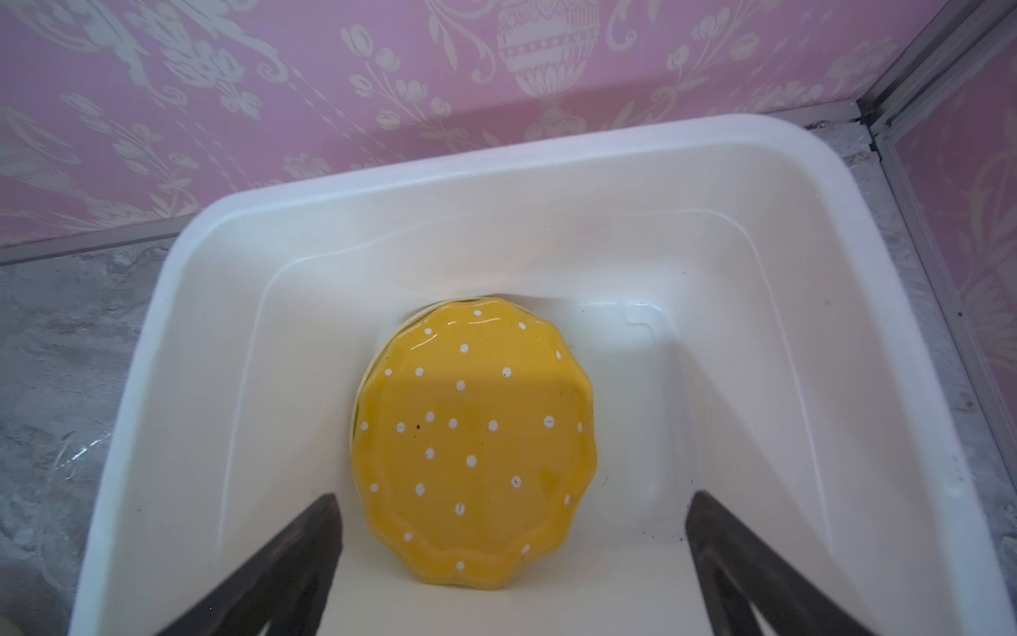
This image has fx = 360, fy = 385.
Q: Horizontal direction for moving the scalloped yellow dotted plate seen at 474,451 to the white plastic bin seen at 690,241? (left/right)
A: Right
Q: To land on the white plastic bin seen at 690,241, should the scalloped yellow dotted plate seen at 474,451 move up or down on screen?
A: Up
Q: Is the gripper opening of 10 cm too narrow to fit around the scalloped yellow dotted plate seen at 474,451?
A: Yes
